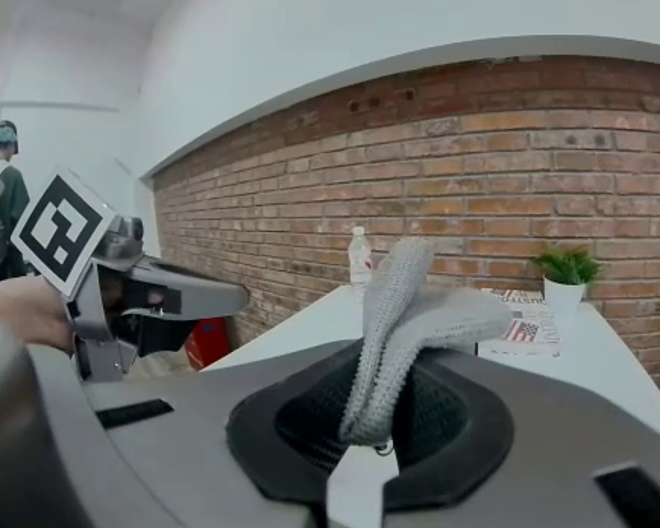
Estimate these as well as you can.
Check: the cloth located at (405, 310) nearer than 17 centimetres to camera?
Yes
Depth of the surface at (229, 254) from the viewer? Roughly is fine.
131 centimetres
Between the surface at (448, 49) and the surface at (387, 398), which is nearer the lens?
The surface at (387, 398)
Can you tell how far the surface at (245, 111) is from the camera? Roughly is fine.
78 centimetres
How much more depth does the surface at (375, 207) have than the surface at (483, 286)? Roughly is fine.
14 centimetres
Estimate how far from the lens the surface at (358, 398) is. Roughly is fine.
8 centimetres
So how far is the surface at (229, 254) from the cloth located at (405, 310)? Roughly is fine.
136 centimetres
